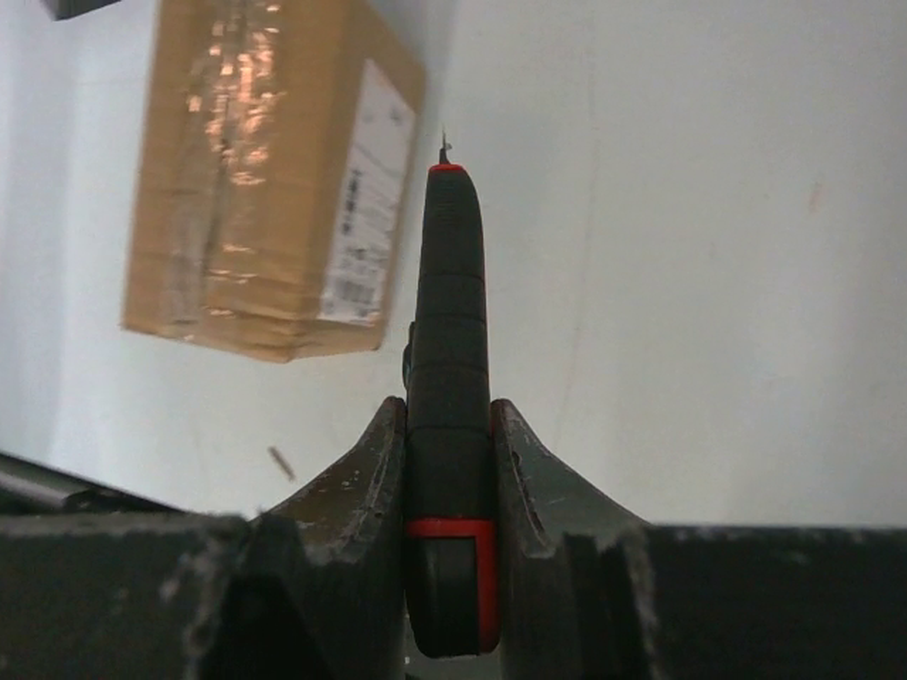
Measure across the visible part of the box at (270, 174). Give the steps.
Real span ≈ 13.7 cm
Edge pixels: (142, 160), (402, 190)
Span in pixels = √((402 - 142)² + (190 - 160)²) = 262 px
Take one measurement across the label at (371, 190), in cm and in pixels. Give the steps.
Real span ≈ 13.2 cm
Edge pixels: (347, 322), (391, 84)
Span in pixels = √((391 - 347)² + (322 - 84)²) = 242 px
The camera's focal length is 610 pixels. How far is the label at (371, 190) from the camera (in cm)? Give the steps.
Distance from the camera = focal length × real span / span in pixels = 610 × 13.2 / 242 = 33.3 cm
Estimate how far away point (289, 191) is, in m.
0.274
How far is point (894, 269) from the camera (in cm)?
30.5
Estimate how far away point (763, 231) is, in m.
0.323
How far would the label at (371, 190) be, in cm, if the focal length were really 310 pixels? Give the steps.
Distance from the camera = focal length × real span / span in pixels = 310 × 13.2 / 242 = 16.9 cm
